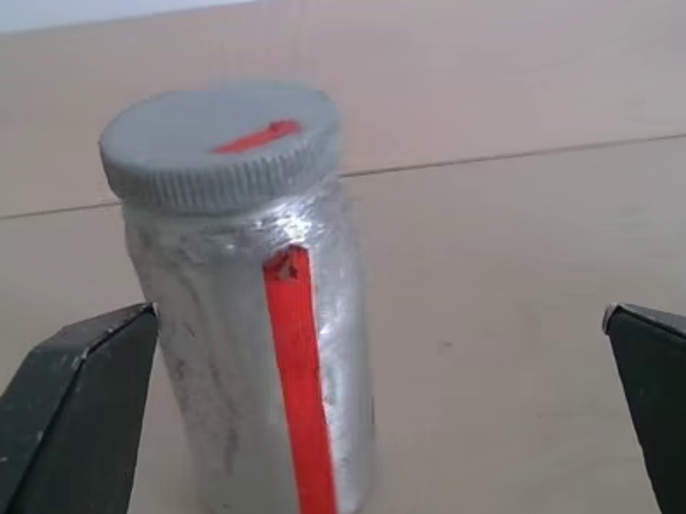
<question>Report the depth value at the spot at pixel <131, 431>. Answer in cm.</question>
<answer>8.8</answer>
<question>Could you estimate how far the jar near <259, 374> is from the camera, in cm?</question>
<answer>14.7</answer>
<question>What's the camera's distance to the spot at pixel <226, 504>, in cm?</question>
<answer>17.2</answer>
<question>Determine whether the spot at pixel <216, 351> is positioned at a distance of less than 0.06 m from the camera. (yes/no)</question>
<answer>No.</answer>
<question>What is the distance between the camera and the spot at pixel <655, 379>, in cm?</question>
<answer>9.0</answer>
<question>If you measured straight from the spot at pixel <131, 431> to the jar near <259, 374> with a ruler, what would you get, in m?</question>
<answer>0.060</answer>
